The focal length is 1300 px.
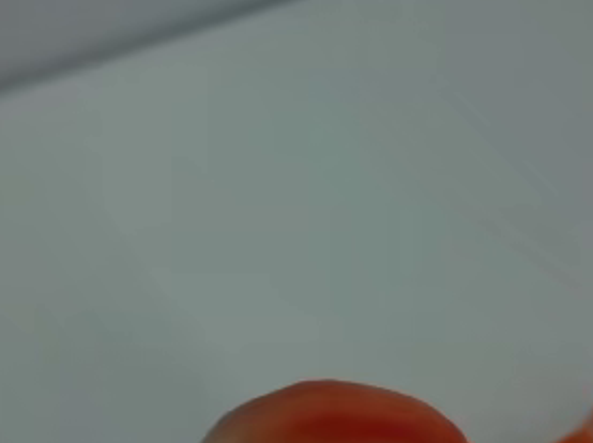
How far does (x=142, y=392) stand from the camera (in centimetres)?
38.0

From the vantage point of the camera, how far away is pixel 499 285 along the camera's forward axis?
46.6cm

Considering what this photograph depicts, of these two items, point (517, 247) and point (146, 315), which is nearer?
point (146, 315)

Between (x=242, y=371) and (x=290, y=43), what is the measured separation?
0.176 m

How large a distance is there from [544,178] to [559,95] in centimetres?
5.9

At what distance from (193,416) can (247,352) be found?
0.033 m

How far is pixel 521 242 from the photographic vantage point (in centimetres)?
48.7

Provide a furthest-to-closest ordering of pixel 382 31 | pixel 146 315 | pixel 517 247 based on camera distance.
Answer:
pixel 382 31 → pixel 517 247 → pixel 146 315

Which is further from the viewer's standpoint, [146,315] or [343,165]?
[343,165]

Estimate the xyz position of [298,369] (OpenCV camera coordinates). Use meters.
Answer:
(0.001, 0.046, 0.407)

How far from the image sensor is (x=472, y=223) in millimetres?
486

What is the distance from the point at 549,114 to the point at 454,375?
0.163m

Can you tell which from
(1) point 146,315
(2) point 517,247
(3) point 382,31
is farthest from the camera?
(3) point 382,31

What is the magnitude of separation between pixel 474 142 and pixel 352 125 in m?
0.051

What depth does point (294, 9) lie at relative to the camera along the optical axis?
0.548 metres

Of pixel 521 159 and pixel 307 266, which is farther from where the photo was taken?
pixel 521 159

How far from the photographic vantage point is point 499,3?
0.602 meters

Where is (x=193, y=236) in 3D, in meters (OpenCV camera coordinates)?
(-0.034, 0.005, 0.434)

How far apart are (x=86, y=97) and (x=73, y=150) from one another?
0.098ft

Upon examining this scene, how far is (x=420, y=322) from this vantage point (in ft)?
1.444

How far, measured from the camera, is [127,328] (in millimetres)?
396

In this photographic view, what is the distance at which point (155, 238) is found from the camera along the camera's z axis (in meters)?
0.427

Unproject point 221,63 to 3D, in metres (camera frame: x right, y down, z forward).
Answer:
(-0.029, -0.061, 0.506)
